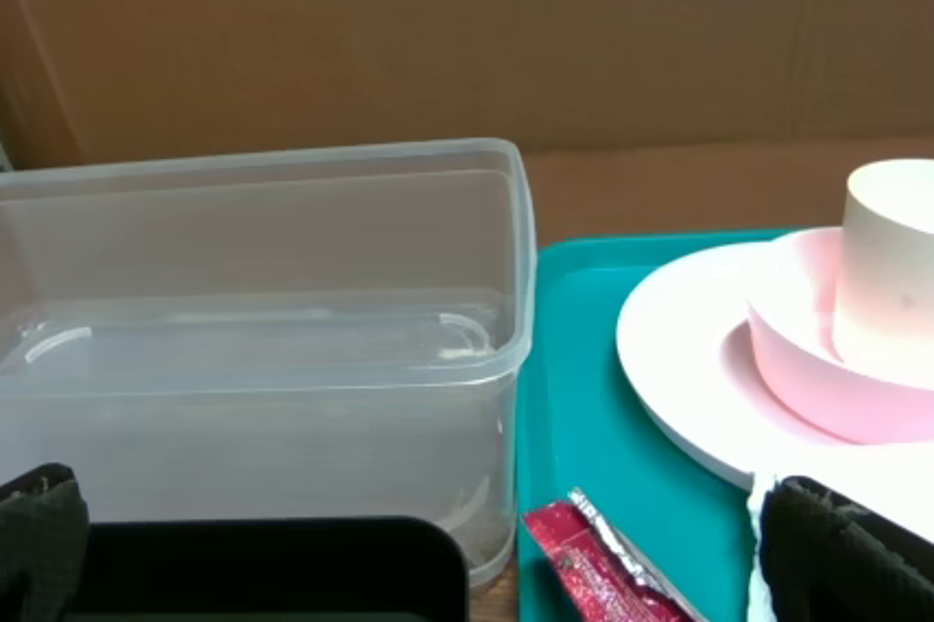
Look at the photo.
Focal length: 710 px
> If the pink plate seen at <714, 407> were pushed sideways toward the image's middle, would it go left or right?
left
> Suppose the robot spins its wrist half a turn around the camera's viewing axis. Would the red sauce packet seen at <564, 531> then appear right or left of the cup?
right
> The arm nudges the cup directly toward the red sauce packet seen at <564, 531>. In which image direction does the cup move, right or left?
left
